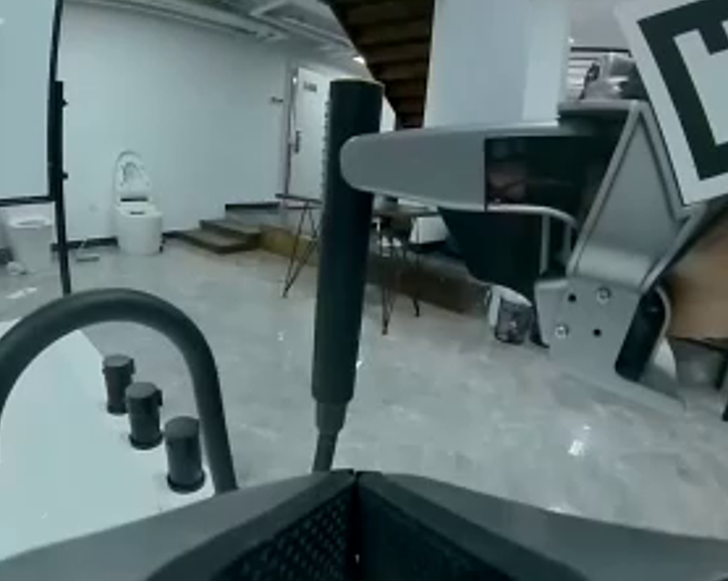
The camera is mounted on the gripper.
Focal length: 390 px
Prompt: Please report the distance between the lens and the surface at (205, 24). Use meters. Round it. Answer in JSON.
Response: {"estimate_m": 3.8}

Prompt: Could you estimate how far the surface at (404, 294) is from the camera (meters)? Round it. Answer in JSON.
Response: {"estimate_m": 3.3}

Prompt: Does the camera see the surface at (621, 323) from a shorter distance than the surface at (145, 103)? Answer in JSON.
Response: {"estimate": true}

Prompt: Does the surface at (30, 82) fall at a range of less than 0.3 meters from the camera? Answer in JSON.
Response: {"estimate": false}

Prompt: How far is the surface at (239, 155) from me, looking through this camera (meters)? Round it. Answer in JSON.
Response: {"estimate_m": 4.8}

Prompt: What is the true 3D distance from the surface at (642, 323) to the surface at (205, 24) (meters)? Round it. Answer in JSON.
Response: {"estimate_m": 5.2}

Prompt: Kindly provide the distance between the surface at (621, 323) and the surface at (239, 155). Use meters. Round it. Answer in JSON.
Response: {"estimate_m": 5.3}

